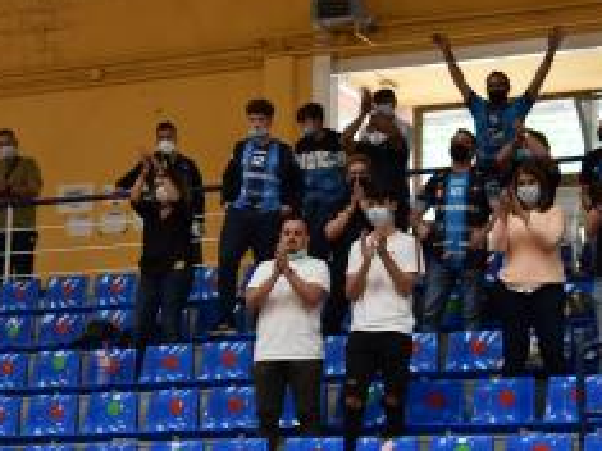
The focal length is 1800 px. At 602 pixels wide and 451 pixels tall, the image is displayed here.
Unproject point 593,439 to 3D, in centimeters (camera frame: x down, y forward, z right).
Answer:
(108, 903, 147)

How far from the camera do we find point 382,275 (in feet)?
32.0

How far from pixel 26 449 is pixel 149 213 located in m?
1.82

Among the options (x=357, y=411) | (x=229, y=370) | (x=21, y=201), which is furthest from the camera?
(x=21, y=201)

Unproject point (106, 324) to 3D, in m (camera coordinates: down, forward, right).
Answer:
(0.68, 12.47, -1.34)

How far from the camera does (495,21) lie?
15486mm

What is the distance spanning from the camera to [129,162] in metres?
17.0

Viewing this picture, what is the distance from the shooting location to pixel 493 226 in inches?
406

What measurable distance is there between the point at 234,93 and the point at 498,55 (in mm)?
2582

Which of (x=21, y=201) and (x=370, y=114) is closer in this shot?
(x=370, y=114)

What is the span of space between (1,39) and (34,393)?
642 centimetres

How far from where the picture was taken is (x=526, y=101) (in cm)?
1147

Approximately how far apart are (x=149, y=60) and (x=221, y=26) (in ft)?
2.52

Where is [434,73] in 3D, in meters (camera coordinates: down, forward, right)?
(-1.36, 16.01, 1.19)

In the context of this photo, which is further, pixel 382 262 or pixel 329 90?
pixel 329 90

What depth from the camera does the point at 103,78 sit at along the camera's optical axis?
17184 millimetres

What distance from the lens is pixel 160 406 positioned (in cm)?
1112

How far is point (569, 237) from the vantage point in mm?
12903

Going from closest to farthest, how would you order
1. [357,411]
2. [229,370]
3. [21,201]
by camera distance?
[357,411] → [229,370] → [21,201]

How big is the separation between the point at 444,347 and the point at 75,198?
3.87 metres

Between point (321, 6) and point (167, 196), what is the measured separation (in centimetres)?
440

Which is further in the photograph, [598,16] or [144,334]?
[598,16]

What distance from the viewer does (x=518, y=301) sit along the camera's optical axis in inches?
398
